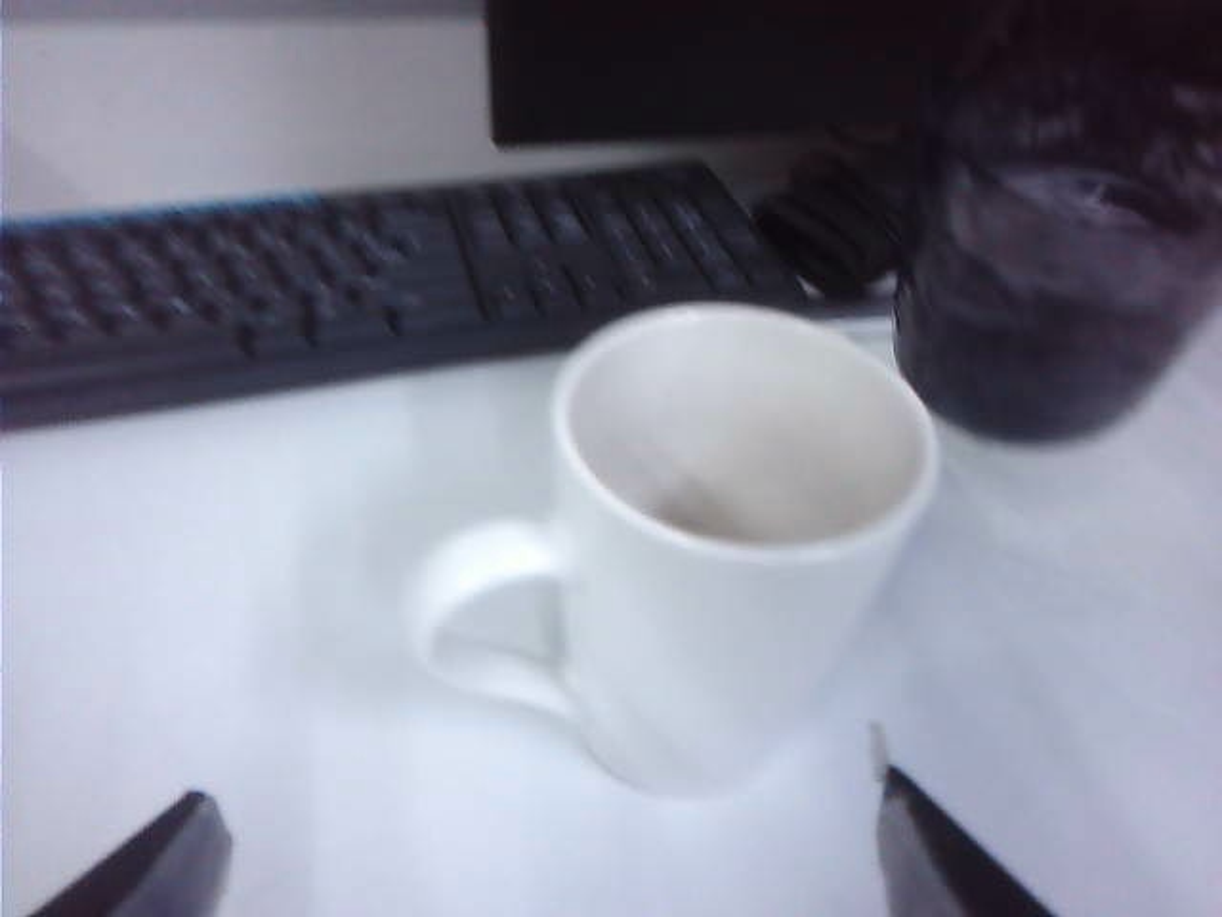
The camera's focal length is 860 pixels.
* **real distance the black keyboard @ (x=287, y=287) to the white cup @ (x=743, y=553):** 29.5 cm
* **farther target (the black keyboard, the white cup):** the black keyboard
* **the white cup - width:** 7.7 cm
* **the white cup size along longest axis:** 12.6 cm
